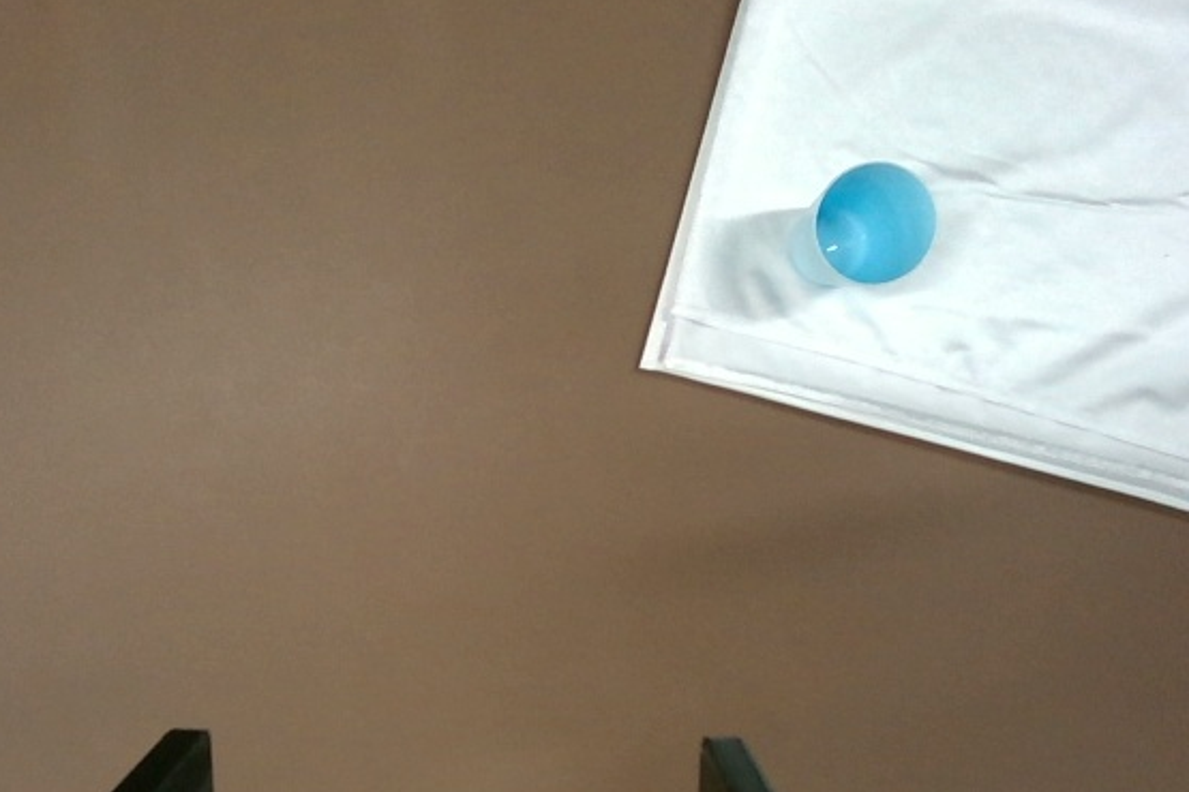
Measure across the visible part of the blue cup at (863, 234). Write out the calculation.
True size ≈ 7.3 cm
Endpoints: (863, 165), (863, 283)
Size in pixels = 283 - 165 = 118 px
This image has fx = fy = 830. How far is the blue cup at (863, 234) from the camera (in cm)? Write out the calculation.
Distance from the camera = focal length × true size / size in pixels = 830 × 7.3 / 118 = 51.3 cm
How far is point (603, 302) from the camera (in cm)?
60.2
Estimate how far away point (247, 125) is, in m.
0.60
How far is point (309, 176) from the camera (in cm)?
60.1
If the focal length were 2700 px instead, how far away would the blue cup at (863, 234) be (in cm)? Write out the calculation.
Distance from the camera = focal length × true size / size in pixels = 2700 × 7.3 / 118 = 167.0 cm
